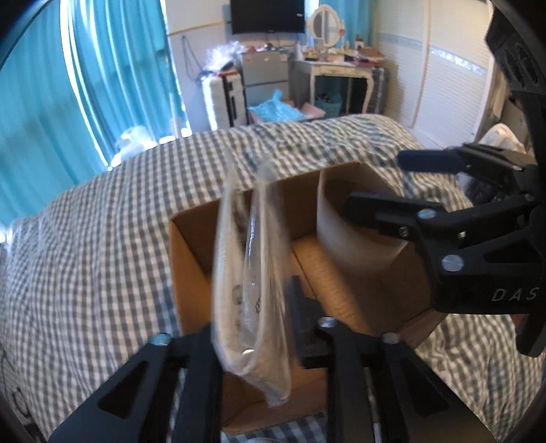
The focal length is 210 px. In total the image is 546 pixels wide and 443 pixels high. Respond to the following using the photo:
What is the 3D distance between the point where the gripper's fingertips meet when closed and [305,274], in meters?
0.13

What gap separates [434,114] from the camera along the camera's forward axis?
1414mm

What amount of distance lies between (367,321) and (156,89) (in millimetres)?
2224

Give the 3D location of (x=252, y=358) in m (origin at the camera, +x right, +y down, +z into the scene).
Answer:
(-0.007, 0.046, 0.065)

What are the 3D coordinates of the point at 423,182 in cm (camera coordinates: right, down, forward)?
(27.9, -8.6, 30.5)

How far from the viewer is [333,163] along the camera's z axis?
0.36 m

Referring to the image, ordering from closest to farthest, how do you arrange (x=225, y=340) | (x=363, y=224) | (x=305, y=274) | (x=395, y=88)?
(x=225, y=340), (x=363, y=224), (x=305, y=274), (x=395, y=88)

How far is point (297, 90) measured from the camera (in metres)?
1.69

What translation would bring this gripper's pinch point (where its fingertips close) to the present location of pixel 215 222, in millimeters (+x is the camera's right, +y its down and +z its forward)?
(-55, -42, 72)

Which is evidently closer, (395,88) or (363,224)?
(363,224)

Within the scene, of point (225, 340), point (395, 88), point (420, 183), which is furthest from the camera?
point (395, 88)

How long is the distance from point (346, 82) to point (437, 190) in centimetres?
224.1

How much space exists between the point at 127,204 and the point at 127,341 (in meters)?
0.23

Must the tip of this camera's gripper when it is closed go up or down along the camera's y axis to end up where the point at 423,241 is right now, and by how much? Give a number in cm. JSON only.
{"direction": "up", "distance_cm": 3.1}

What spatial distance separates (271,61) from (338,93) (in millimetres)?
922

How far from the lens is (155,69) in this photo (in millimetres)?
1284

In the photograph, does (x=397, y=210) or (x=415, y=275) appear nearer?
(x=397, y=210)

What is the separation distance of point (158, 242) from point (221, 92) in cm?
153.4

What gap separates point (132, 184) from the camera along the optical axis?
13.27 inches

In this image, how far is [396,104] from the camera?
69.38 inches

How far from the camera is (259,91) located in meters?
1.47

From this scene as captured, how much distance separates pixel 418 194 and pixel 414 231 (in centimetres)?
31.4

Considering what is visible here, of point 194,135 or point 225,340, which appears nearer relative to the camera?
point 225,340

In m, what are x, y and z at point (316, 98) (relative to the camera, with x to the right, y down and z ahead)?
(0.426, -1.234, 1.684)

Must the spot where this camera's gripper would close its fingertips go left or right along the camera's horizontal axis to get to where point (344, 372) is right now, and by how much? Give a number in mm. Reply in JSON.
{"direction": "right", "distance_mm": 23}

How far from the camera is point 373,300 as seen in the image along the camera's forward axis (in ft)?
0.74

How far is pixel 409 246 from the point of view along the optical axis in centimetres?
18.1
